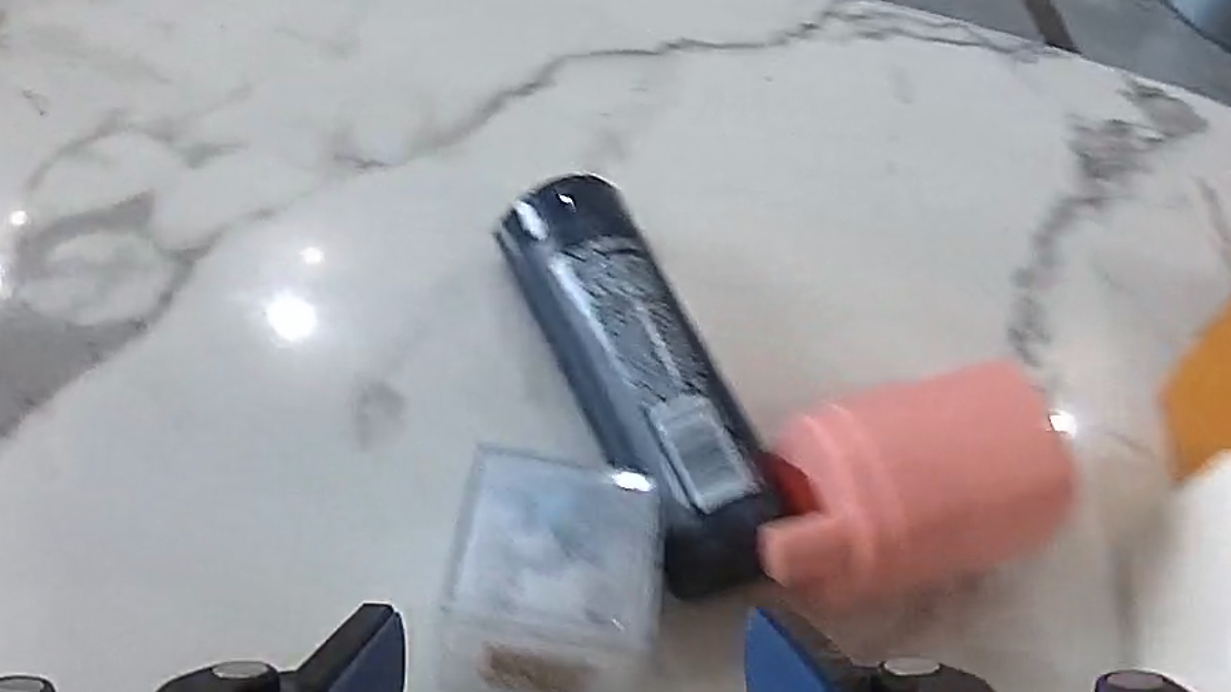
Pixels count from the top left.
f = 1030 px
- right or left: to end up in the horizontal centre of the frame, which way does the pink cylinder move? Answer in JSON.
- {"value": "left"}
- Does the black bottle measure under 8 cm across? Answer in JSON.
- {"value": true}
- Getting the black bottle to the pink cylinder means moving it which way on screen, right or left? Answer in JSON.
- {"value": "right"}
